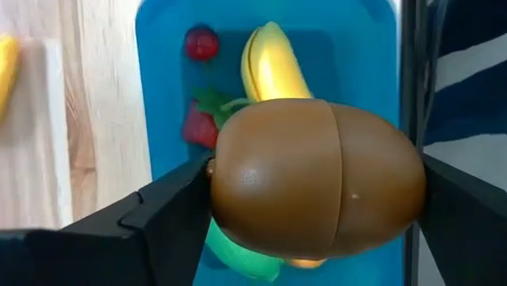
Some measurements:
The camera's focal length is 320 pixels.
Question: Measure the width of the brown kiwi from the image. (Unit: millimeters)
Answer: 61 millimeters

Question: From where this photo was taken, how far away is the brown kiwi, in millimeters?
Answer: 78 millimeters

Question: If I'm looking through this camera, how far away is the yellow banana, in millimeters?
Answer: 185 millimeters

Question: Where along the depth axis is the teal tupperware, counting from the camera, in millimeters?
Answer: 164 millimeters

